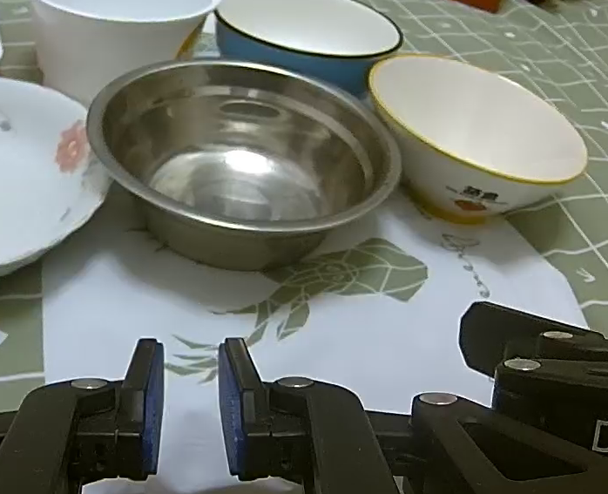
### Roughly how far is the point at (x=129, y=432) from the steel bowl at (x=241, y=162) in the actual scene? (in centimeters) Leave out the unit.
32.5

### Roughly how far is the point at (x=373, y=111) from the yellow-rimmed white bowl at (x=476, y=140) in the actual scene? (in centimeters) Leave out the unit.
10.2

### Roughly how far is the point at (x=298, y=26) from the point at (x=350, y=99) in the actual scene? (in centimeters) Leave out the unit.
14.8

